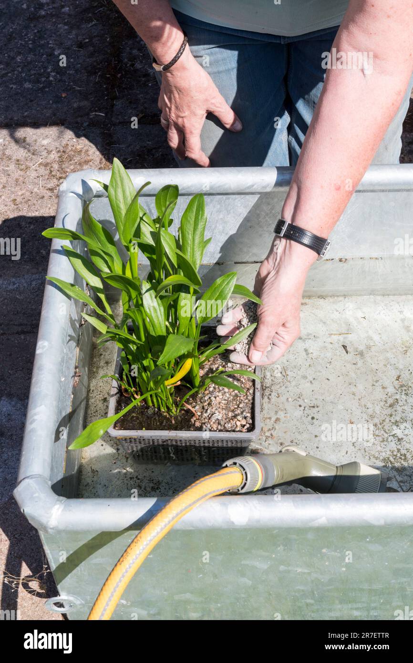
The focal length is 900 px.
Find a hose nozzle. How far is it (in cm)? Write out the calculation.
Position in the image: (305, 472)
Edge pixels: (222, 466), (386, 479)
Size in pixels = √((386 - 222)² + (479 - 466)²) = 165 px
True size ≈ 19.5 cm
Depth = focal length · true size / size in pixels = 900 · 19.5 / 165 = 106.4 cm
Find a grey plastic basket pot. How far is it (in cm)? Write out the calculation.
Position in the image: (185, 438)
Edge pixels: (108, 431), (256, 438)
Size in pixels = √((256 - 108)² + (438 - 431)²) = 148 px
True size ≈ 18.6 cm
Depth = focal length · true size / size in pixels = 900 · 18.6 / 148 = 113.1 cm
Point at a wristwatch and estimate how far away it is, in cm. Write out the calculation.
Position in the image: (302, 237)
Edge pixels: (275, 224), (327, 250)
Size in pixels = √((327 - 275)² + (250 - 224)²) = 58 px
True size ≈ 6.8 cm
Depth = focal length · true size / size in pixels = 900 · 6.8 / 58 = 105.5 cm
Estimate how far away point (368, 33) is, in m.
0.968
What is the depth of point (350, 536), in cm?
92.9
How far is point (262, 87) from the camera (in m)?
1.250
